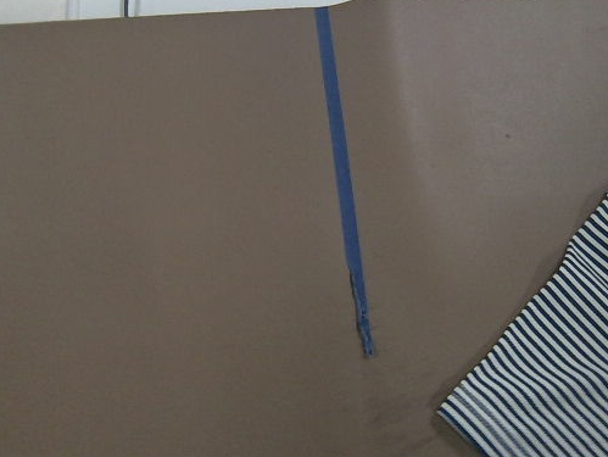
The spread sleeve at (595, 351) lies at a distance from pixel (234, 139) of about 0.28 m.
Seen from the camera, the spread sleeve at (595, 351) lies at a depth of 0.36 m.
Along the camera's viewing axis, pixel (508, 334) is 0.36 m out.
From the viewpoint of this photo, pixel (353, 280) is 0.36 m away.
From the lens, pixel (98, 385) is about 0.34 m away.
